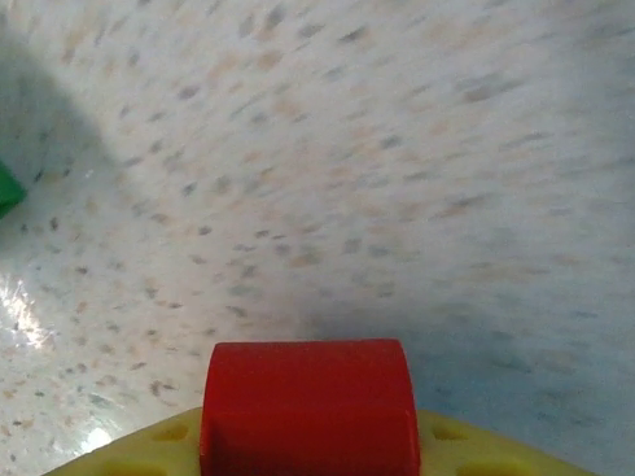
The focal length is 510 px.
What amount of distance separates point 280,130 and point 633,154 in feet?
0.245

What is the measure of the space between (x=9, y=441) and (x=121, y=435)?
24 millimetres

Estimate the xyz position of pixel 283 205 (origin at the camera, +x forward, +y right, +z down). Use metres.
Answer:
(0.104, -0.007, -0.007)

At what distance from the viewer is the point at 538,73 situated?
10.4cm

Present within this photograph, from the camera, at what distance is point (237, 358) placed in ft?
0.268

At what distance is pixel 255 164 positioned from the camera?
10.2 cm

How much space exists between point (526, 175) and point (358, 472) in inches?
2.76

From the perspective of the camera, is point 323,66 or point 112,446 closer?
point 112,446

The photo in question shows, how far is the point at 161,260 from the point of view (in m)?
0.104

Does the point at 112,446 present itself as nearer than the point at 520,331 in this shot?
Yes

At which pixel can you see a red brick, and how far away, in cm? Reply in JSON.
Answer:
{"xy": [310, 445], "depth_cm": 7.1}

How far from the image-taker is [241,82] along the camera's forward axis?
0.327 ft

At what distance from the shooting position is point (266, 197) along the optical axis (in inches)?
4.08

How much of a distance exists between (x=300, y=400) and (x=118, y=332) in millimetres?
51

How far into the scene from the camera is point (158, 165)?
10.1 cm

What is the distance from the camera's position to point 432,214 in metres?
0.107

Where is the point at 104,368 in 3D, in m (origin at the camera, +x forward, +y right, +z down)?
(0.107, -0.046, 0.028)
